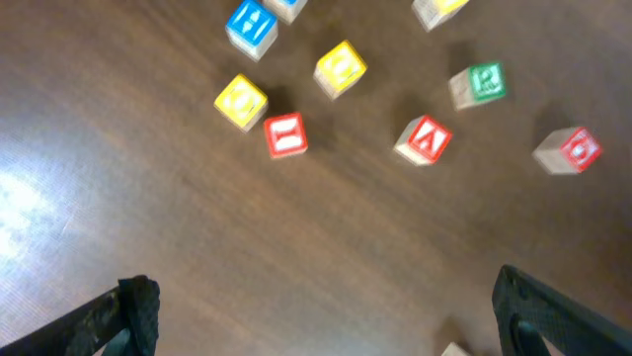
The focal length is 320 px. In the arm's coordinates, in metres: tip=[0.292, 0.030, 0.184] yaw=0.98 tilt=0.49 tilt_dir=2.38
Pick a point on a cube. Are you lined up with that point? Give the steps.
Cube: at (567, 152)
Going straight down, the gripper lands at: (295, 222)
Offset right in the image ≈ 0.238 m
Offset up in the image ≈ 0.065 m
Image right, in the arm's axes = (cos(yaw), sin(yaw)) = (cos(0.98), sin(0.98)) = (0.557, 0.830)
Image up, in the arm's axes = (-sin(yaw), cos(yaw)) = (-0.830, 0.557)
Move = offset right * image right + offset up * image up = 0.238 * (0.557, 0.830) + 0.065 * (-0.830, 0.557) = (0.079, 0.234) m
Goal = tip + move = (0.292, 0.030) + (0.079, 0.234) = (0.371, 0.264) m
Length of the move = sqrt(0.079^2 + 0.234^2) = 0.247 m
Lined up (within 0.02 m)? 0.247 >= 0.02, so no
